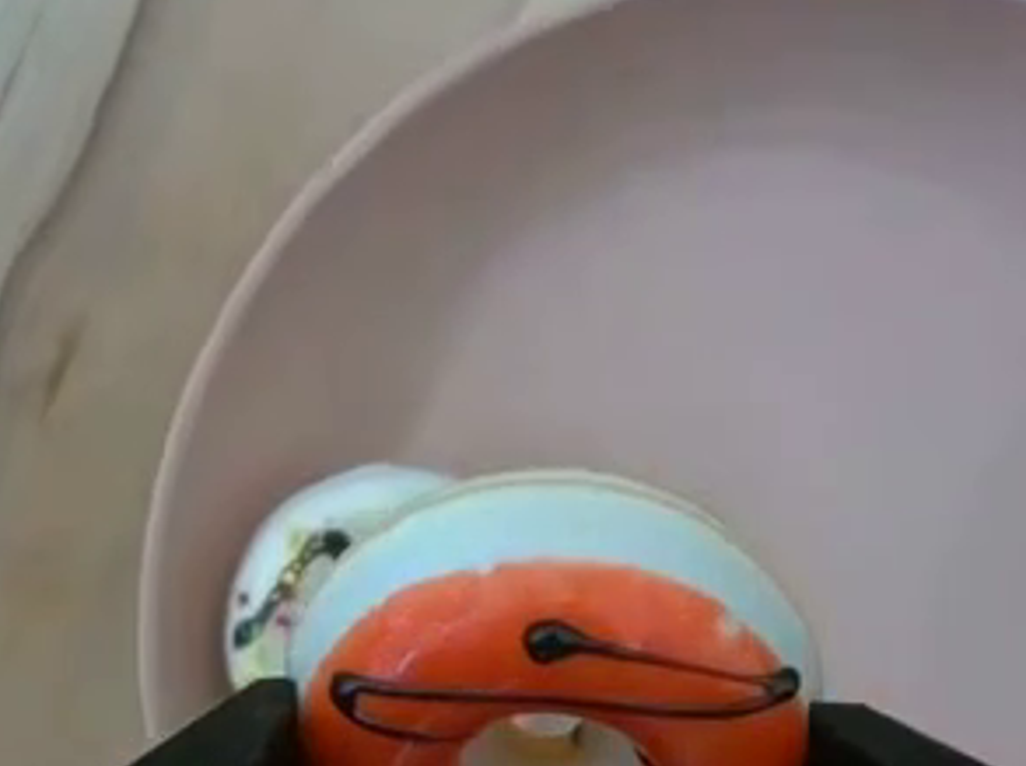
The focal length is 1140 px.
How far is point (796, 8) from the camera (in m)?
0.16
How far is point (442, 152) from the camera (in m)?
0.15
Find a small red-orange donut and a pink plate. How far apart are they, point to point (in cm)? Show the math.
Small red-orange donut: pixel (551, 596), depth ≈ 8.6 cm
Pink plate: pixel (821, 246), depth ≈ 17.6 cm
Difference across the image ≈ 7.0 cm
Depth difference = 17.6 − 8.6 = 9.0 cm
Straight-line distance = √(difference across the image² + depth difference²) = √(7.0² + 9.0²) = 11.4 cm
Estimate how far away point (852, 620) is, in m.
0.18
